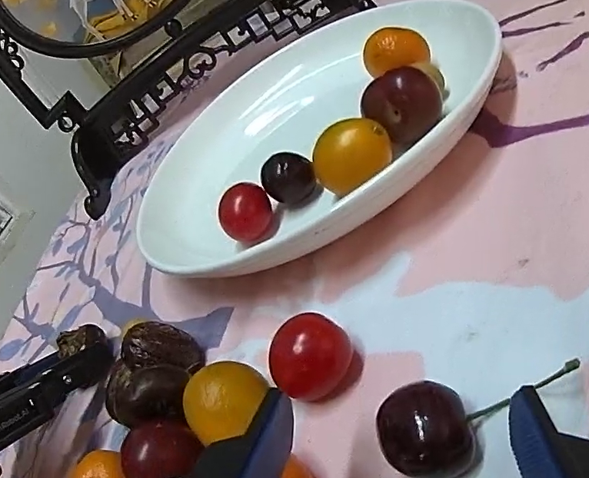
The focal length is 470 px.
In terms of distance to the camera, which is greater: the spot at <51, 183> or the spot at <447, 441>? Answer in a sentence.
Between the spot at <447, 441> and the spot at <51, 183>, the one that lies farther from the camera is the spot at <51, 183>.
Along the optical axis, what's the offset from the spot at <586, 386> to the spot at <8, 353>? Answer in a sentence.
The depth of the spot at <8, 353> exceeds that of the spot at <586, 386> by 0.341 m.
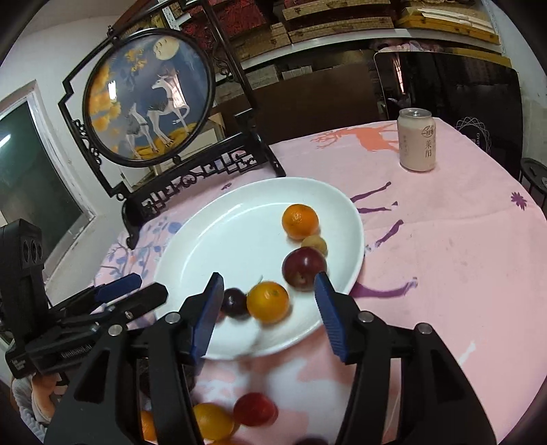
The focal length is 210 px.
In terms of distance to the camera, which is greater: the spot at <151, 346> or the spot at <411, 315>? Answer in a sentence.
Between the spot at <411, 315> and the spot at <151, 346>, the one that lies farther from the camera is the spot at <411, 315>.
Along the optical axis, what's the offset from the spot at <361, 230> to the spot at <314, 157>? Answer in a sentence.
The depth of the spot at <314, 157> exceeds that of the spot at <361, 230> by 0.223 m.
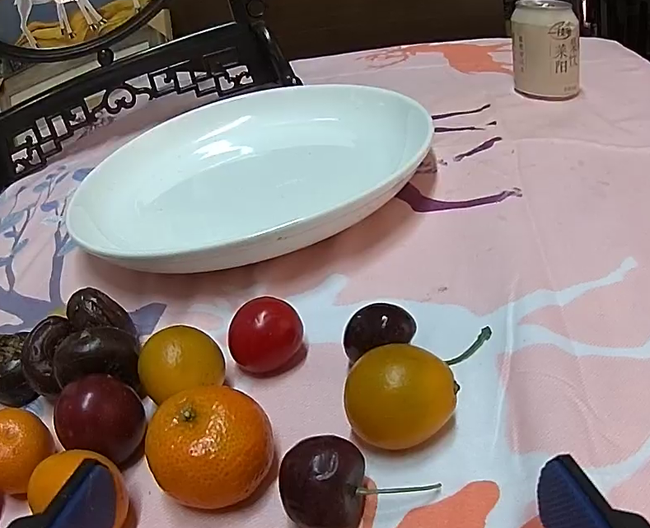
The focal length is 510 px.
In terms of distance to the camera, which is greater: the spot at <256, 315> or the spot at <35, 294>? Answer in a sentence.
Between the spot at <35, 294> and the spot at <256, 315>, the one that lies farther from the camera is the spot at <35, 294>.
